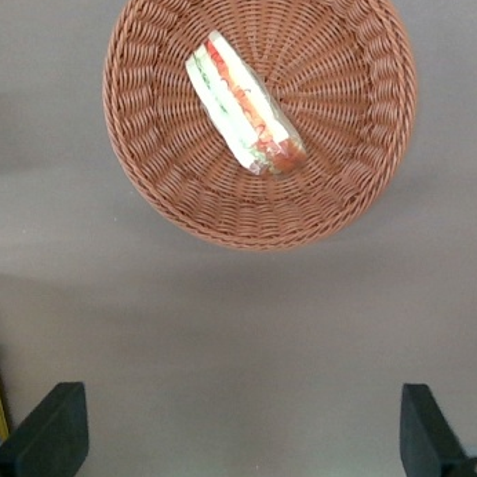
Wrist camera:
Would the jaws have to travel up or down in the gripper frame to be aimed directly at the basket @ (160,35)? up
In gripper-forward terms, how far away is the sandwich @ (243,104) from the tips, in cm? about 32.2cm
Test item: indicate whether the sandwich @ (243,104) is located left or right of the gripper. left
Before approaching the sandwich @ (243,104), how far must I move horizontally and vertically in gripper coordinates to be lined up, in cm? left by 2.5cm; up by 10.2cm
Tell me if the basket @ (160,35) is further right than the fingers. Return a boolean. false
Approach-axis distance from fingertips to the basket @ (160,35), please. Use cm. about 39.3cm
